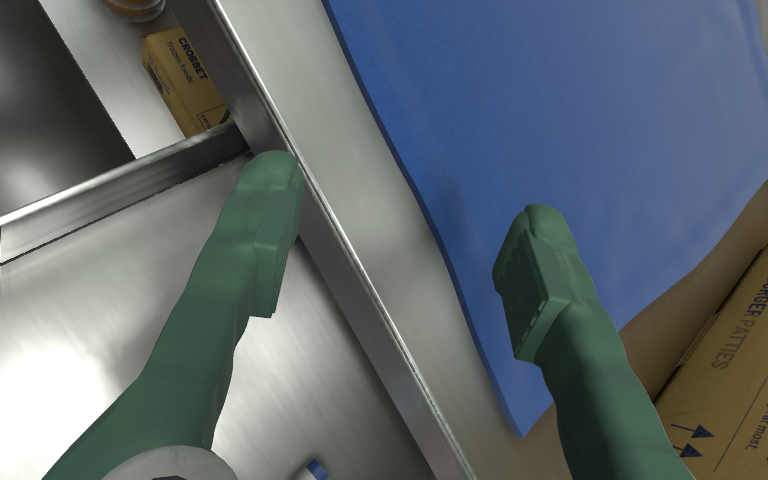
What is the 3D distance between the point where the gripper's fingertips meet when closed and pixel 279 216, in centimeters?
4.2

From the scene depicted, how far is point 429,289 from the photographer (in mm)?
180

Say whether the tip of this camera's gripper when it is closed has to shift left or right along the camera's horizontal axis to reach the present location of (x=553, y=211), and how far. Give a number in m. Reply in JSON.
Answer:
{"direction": "right", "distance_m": 0.041}

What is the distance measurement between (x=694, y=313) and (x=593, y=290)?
0.205m

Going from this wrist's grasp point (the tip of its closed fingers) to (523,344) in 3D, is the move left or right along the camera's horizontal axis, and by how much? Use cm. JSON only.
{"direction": "right", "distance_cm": 2.8}

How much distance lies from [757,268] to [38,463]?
44.7cm

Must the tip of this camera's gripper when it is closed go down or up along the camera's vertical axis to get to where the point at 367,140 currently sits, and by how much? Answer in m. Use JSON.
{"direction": "up", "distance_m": 0.033}

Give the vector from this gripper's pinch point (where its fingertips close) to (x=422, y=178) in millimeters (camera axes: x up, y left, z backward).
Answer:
(19, -9, -40)

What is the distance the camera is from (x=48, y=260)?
27.0 cm

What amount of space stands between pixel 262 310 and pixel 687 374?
23.8 cm

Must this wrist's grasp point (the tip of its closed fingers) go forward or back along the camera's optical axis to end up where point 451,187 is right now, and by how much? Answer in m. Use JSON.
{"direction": "forward", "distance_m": 0.047}

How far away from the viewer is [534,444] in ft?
0.659

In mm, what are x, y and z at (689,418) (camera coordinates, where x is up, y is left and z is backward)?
(-85, -145, -217)

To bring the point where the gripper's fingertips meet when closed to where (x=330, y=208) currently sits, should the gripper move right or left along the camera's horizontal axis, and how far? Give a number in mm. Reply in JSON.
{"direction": "left", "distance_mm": 25}

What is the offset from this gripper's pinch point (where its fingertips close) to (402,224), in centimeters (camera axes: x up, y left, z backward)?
(0.1, -0.1, -4.1)

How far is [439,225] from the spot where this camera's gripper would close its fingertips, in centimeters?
4.5

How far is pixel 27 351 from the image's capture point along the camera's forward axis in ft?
0.861

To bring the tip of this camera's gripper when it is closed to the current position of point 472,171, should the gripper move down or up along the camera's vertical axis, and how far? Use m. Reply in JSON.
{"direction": "up", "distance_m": 0.024}

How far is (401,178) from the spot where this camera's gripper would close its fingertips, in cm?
4.6

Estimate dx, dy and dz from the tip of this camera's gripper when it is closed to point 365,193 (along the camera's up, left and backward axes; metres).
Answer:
(0.013, 0.013, -0.034)
